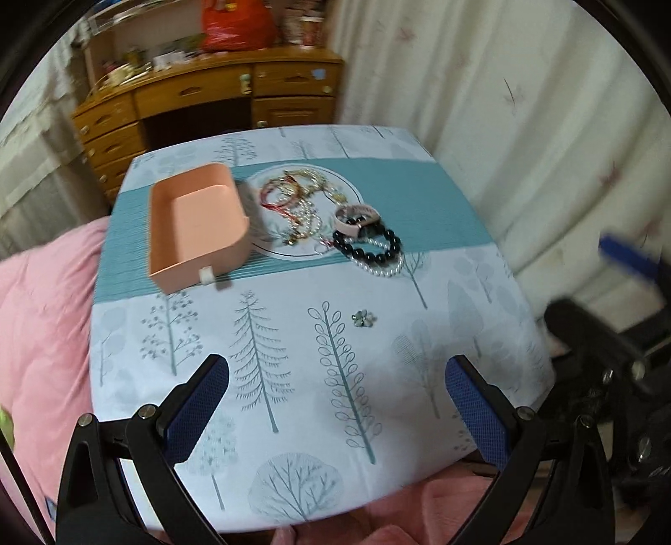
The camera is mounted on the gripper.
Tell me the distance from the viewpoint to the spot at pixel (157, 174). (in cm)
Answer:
37.1
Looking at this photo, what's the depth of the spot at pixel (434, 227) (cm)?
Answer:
39.5
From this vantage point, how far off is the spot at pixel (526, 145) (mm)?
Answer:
291
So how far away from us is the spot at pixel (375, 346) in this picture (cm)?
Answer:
28.6
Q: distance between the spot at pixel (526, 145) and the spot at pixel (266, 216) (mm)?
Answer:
439
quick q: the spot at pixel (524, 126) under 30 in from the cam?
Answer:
yep
